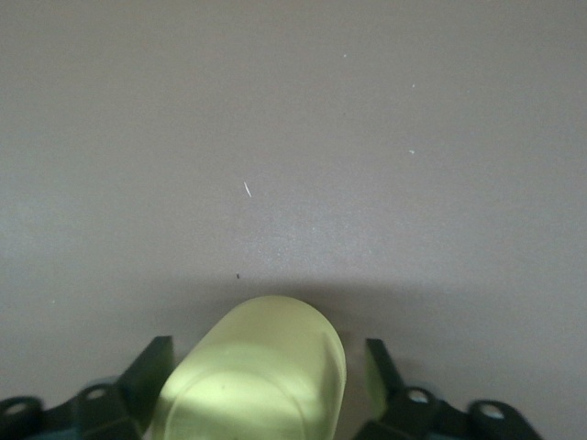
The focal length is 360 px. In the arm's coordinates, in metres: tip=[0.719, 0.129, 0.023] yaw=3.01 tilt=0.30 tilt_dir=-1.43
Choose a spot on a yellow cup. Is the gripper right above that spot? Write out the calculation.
Yellow cup: pixel (263, 378)
Spot straight below the gripper: (272, 350)
Offset right in the picture ≈ 0.006 m (measured parallel to the ground, though from here the point appears left of the landing spot)
Offset up in the picture ≈ 0.003 m
Picture right, in the arm's axes = (cos(yaw), sin(yaw)) = (cos(3.01), sin(3.01)) = (-0.991, 0.131)
Picture up, in the arm's axes = (-sin(yaw), cos(yaw)) = (-0.131, -0.991)
Move = offset right × picture right + offset up × picture up = 0.006 × (-0.991, 0.131) + 0.003 × (-0.131, -0.991) = (-0.006, -0.002) m
New position = tip + move = (0.719, 0.129) + (-0.006, -0.002) = (0.713, 0.127) m
Distance to move = √((-0.006)² + (-0.002)²) = 0.006 m
Lined up (within 0.02 m)? 0.006 < 0.02, so yes
